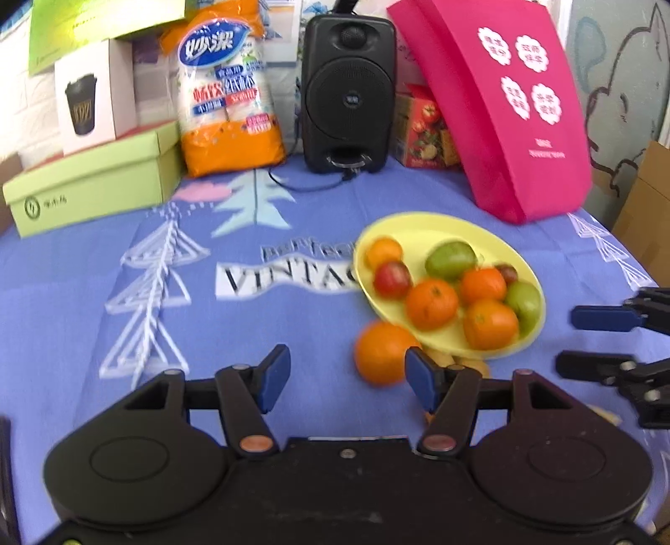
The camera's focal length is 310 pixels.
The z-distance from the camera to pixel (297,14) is 372 millimeters.
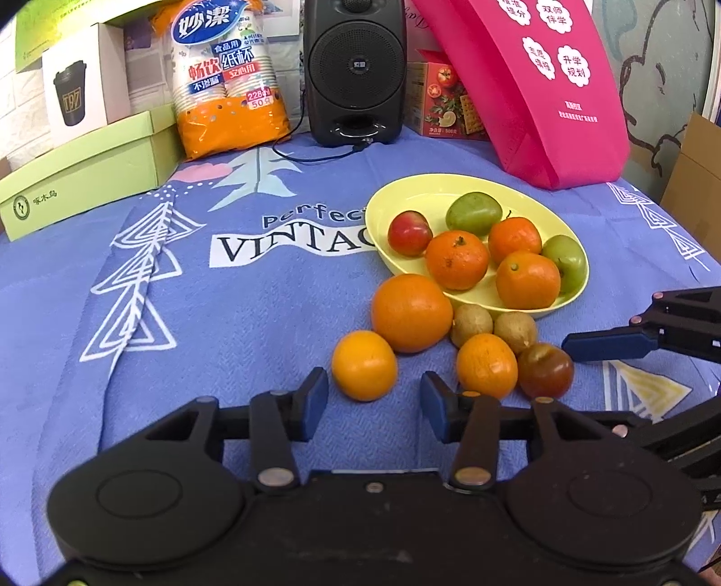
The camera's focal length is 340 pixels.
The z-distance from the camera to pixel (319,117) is 392 millimeters.
